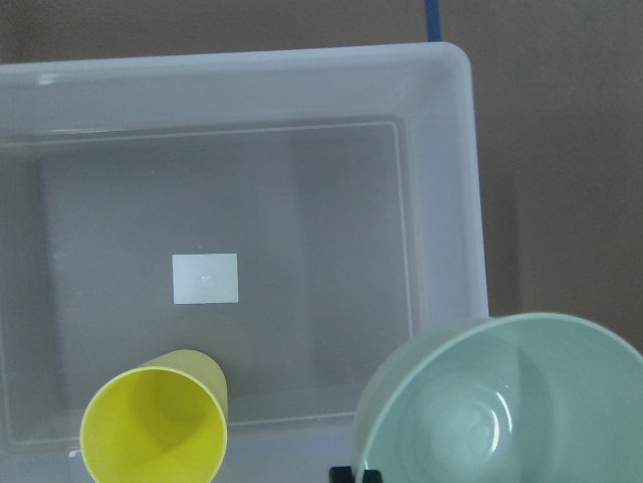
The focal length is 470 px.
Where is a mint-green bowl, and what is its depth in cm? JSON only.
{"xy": [502, 404], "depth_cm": 20.9}
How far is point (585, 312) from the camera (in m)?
0.35
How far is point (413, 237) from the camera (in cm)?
33.8
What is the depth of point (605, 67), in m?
0.35
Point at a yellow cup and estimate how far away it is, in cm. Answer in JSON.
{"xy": [156, 428], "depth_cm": 29.2}
